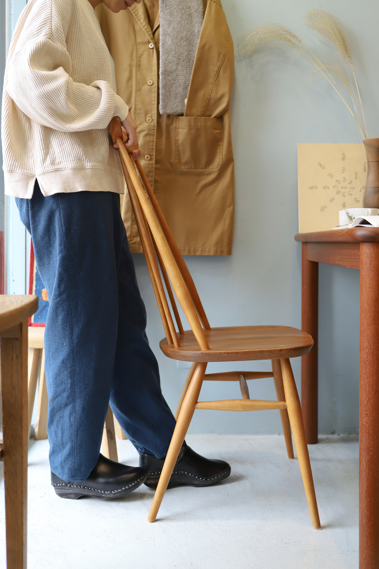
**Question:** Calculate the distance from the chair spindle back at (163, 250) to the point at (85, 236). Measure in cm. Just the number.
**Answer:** 21

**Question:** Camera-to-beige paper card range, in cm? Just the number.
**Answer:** 217

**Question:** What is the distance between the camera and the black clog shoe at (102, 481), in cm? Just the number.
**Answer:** 174

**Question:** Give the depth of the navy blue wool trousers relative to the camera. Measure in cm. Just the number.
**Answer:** 166

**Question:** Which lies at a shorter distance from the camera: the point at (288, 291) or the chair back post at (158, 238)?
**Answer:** chair back post at (158, 238)

